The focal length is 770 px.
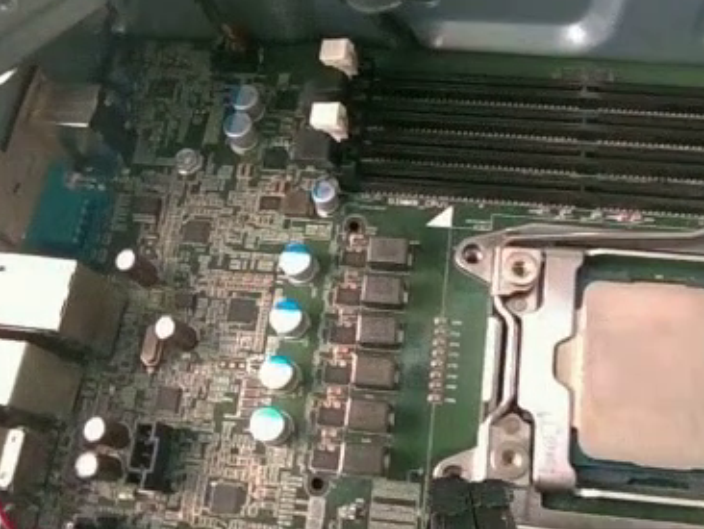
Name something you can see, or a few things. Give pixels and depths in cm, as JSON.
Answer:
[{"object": "cpu cover", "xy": [656, 256], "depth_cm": 18.5}]

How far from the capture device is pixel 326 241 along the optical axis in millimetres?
205

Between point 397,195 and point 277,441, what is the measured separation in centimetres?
7.1

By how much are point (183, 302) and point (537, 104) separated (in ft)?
0.36

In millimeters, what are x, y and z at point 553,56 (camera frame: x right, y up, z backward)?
(58, 60, -214)

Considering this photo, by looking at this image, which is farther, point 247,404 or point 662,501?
point 247,404

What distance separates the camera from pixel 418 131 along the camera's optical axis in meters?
0.21

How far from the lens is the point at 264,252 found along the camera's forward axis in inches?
8.14

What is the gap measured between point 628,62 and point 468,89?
0.05m

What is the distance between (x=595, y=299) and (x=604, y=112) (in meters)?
0.06

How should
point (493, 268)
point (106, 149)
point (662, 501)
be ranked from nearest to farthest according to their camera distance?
point (662, 501)
point (493, 268)
point (106, 149)

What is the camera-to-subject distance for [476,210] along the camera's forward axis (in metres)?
0.20

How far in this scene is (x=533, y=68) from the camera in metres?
0.21

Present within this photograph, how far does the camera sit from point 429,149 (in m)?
0.21

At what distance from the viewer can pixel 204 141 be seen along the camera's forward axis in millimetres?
221

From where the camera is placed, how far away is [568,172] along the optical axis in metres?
0.20

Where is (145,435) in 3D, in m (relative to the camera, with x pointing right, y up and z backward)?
(-0.048, -0.040, -0.187)

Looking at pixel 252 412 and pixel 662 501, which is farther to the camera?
pixel 252 412
